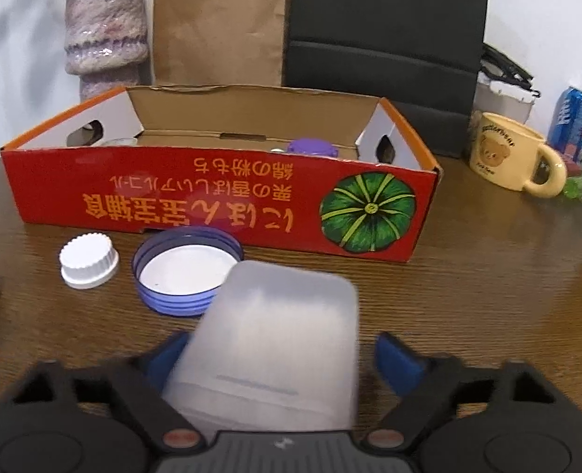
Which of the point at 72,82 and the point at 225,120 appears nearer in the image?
the point at 225,120

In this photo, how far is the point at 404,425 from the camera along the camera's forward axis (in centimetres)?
5.9

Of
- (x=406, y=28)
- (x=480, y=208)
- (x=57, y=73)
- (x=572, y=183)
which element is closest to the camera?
(x=480, y=208)

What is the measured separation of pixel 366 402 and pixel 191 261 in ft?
0.432

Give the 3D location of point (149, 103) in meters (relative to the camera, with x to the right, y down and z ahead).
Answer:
(-0.180, -0.173, 0.398)

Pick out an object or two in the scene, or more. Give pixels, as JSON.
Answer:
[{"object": "frosted plastic box", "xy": [279, 337]}]

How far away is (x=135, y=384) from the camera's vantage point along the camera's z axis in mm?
71

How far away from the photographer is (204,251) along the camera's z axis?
0.217 meters

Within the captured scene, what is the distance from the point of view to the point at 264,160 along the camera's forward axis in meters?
0.195

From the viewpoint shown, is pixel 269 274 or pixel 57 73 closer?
pixel 269 274

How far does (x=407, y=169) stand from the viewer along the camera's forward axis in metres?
0.191

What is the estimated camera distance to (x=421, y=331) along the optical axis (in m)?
0.183

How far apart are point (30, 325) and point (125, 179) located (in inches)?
4.40

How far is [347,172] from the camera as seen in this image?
0.195 metres

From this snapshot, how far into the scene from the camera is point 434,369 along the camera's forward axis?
0.272 feet

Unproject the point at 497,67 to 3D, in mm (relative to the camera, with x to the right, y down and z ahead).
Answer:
(288, -241, 382)

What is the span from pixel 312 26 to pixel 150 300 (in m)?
0.369

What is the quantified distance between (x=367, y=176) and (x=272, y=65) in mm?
320
